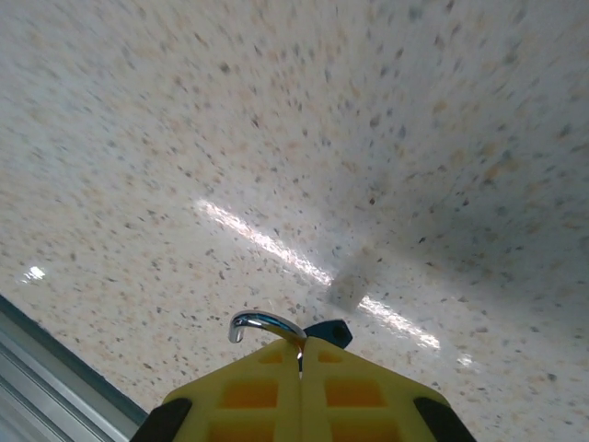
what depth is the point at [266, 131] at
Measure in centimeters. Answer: Maybe 13.9 cm.
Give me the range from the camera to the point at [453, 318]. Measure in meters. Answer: I'd say 0.128 m.
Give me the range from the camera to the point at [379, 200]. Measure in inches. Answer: About 5.1 in.
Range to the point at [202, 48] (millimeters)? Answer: The depth is 141 mm.
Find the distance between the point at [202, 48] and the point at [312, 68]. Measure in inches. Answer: About 1.9 in, straight-line.
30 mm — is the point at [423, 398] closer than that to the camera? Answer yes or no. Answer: no
